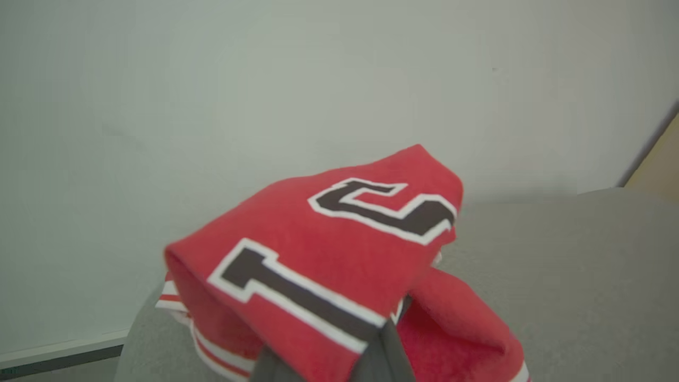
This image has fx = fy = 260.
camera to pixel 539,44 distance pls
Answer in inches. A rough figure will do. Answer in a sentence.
Pixel 539,44 sits 15 inches from the camera.
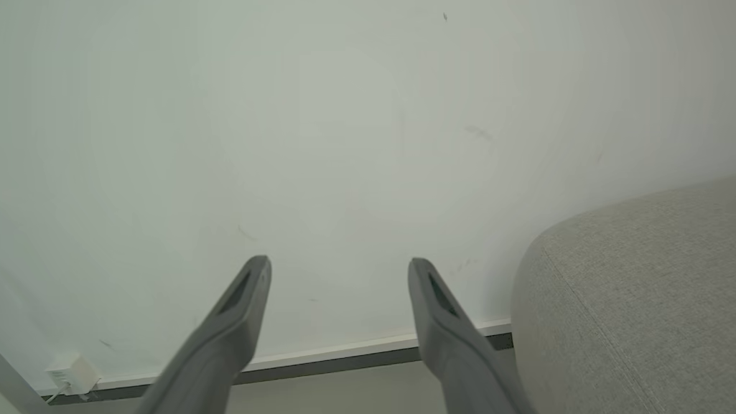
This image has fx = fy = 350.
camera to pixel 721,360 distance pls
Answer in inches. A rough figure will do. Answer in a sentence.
Pixel 721,360 sits 9 inches from the camera.
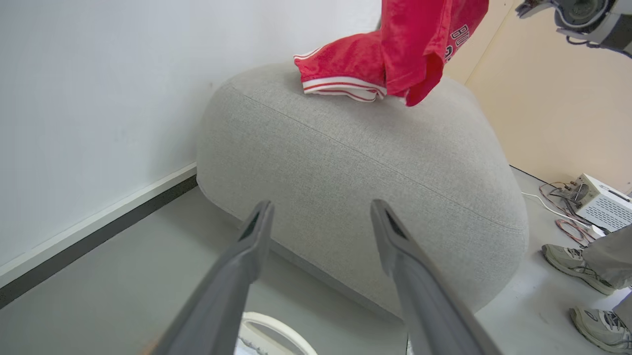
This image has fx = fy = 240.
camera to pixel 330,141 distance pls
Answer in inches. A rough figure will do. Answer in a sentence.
Pixel 330,141 sits 14 inches from the camera.
